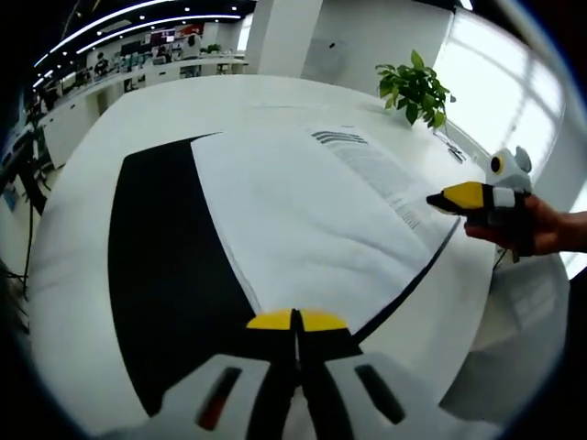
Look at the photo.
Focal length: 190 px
Input: Measure the straight-line distance from the surface at (360, 281) to the pages located at (303, 221).
Output: Best guess: 7.5 cm.
Input: Depth check: which is nearer the camera, the pages located at (303, 221) or the surface at (346, 75)?
Output: Looks like the pages located at (303, 221).
Input: Compared with the potted plant located at (415, 87), is the surface at (284, 68) farther from the camera?
Output: Yes.
Input: The surface at (452, 148) to the potted plant located at (415, 87), how far?
Output: Straight line: 57.8 cm.
